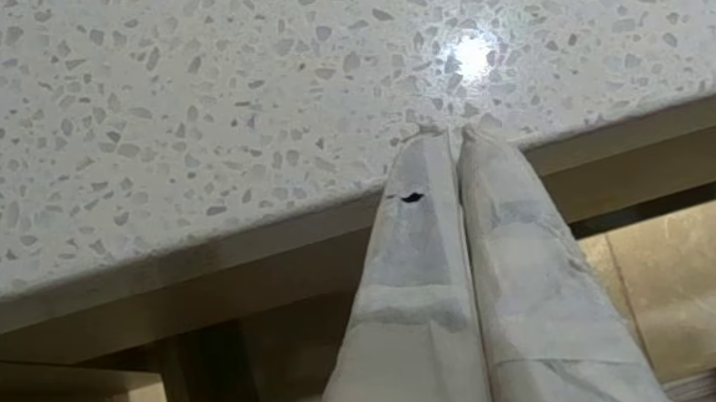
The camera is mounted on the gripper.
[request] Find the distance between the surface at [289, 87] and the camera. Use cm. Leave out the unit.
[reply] 19.1
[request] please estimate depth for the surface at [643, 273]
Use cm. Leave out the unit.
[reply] 78.7
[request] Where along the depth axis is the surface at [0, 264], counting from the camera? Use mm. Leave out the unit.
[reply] 187
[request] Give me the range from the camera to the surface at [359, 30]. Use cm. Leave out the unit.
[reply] 19.3
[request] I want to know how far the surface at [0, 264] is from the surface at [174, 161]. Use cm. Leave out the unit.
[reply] 4.6
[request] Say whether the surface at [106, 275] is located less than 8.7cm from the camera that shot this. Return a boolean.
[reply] False
